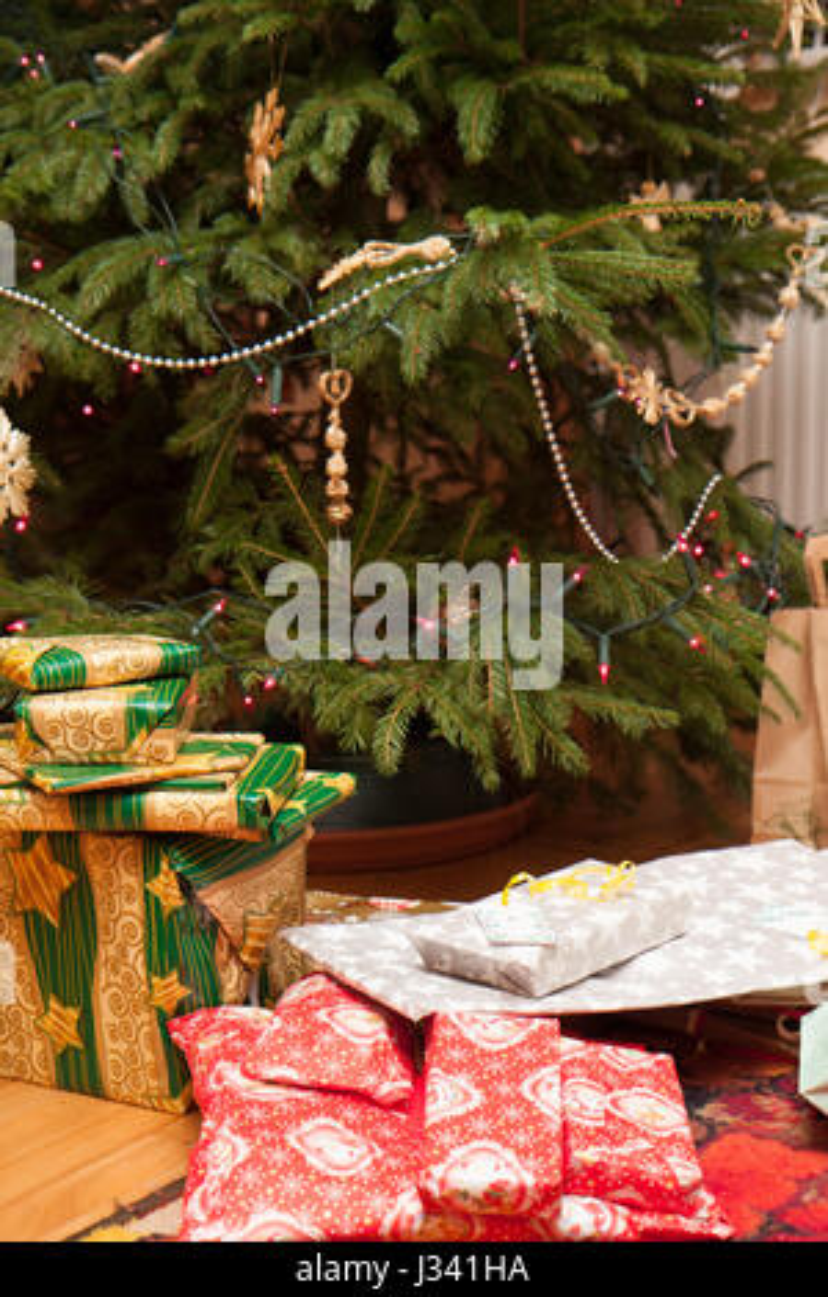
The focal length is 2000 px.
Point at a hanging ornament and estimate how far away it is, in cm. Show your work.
Location: (338, 445)
Opposite edges: (335, 371), (338, 525)
Size in pixels = √((338 - 335)² + (525 - 371)²) = 154 px
Physical size ≈ 14.0 cm
Depth = focal length · physical size / size in pixels = 2000 · 14.0 / 154 = 181.8 cm
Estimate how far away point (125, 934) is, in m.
1.405
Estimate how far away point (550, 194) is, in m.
2.051
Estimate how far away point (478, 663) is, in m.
1.821
